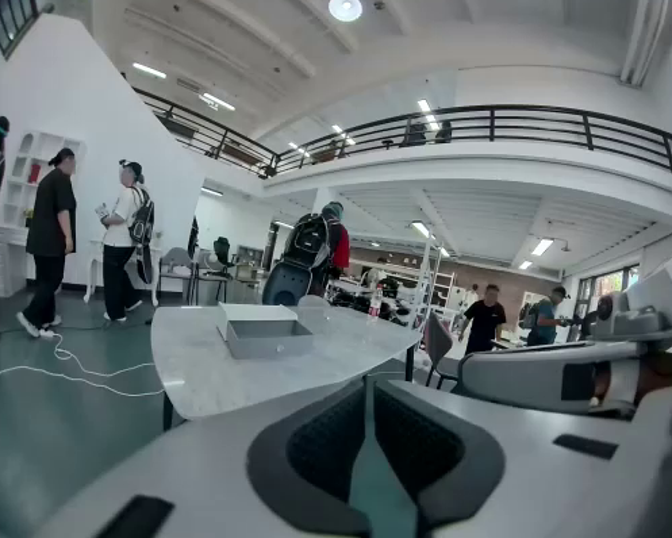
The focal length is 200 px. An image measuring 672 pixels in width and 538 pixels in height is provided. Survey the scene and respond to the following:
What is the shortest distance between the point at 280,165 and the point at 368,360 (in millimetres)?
5734

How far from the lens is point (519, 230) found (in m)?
3.08

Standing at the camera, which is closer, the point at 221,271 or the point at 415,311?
the point at 415,311

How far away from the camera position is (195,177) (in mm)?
2835

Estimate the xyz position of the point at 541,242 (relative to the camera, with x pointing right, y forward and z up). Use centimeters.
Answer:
(377.0, 267.0, 57.3)

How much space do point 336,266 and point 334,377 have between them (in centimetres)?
126.1

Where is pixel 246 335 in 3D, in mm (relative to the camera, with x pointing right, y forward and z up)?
(-289, 618, -209)

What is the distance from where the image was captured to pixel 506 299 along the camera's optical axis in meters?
4.85

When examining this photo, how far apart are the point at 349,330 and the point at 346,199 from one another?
169.97 inches

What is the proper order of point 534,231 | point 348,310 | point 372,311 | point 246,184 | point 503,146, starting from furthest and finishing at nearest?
point 246,184
point 534,231
point 503,146
point 348,310
point 372,311

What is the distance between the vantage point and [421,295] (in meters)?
2.48

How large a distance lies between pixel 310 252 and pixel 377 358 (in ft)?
3.66

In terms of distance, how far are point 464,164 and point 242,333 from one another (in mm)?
2708

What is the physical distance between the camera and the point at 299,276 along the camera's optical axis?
62.09 inches

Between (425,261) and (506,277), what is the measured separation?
4.87 meters

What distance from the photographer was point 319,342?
2.325 feet

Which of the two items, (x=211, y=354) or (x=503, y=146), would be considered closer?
(x=211, y=354)

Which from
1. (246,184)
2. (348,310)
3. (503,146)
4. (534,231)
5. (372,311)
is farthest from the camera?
(246,184)

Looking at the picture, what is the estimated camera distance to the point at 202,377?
1.209 ft

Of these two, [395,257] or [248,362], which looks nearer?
[248,362]

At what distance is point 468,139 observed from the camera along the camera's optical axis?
2.26 meters

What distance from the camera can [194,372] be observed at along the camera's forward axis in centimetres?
37.8

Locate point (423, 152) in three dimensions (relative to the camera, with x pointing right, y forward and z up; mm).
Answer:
(1083, 2291, 1534)
